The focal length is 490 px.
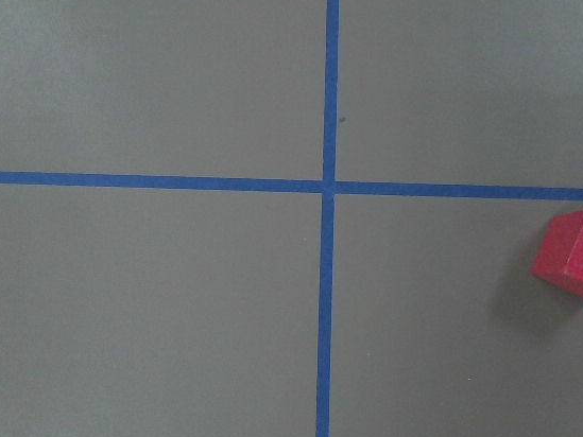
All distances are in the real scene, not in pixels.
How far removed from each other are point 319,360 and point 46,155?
0.272 meters

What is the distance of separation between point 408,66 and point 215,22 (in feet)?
0.526

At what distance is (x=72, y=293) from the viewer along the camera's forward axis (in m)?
0.385

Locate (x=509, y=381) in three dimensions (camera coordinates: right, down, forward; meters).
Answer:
(0.168, 0.126, 0.379)

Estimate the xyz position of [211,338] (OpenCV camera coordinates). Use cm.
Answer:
(-6.2, 9.4, 38.2)

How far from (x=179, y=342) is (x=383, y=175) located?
0.207 metres

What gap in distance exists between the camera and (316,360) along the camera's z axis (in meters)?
0.381

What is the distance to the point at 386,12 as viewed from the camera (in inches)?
15.93

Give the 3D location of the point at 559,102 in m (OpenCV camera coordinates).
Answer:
(0.213, -0.092, 0.398)

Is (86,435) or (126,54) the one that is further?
(126,54)

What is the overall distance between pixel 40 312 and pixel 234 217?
17.0 cm

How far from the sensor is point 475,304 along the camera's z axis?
385 millimetres

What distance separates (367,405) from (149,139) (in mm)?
271

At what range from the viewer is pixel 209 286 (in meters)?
0.386

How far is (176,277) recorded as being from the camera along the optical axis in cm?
38.6

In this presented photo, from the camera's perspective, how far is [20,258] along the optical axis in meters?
0.387

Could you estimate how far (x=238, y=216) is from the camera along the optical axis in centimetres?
39.0

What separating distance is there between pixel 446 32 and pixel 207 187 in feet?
0.751

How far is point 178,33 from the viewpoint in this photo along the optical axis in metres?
0.403
